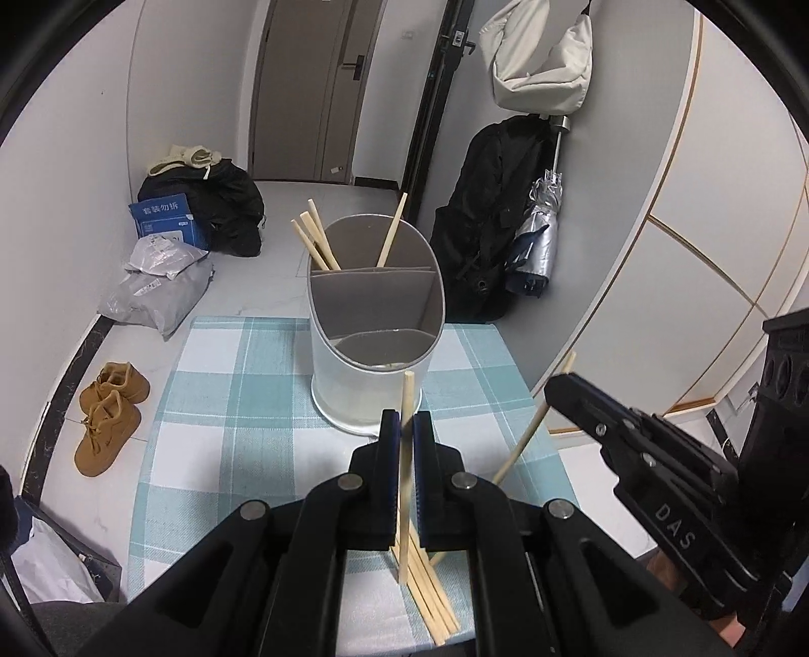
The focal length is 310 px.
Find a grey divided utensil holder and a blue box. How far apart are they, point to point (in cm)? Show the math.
Grey divided utensil holder: pixel (375, 354), depth ≈ 23.7 cm
Blue box: pixel (165, 220), depth ≈ 88.3 cm
Difference in the image plane ≈ 104.1 cm
Depth difference = 88.3 - 23.7 = 64.6 cm
Straight-line distance = √(difference in the image plane² + depth difference²) = √(104.1² + 64.6²) = 122.5 cm
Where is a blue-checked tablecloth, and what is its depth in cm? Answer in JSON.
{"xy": [233, 405], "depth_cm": 28.5}
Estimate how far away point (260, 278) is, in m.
1.144
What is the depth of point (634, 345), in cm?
48.1
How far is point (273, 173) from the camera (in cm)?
208.0
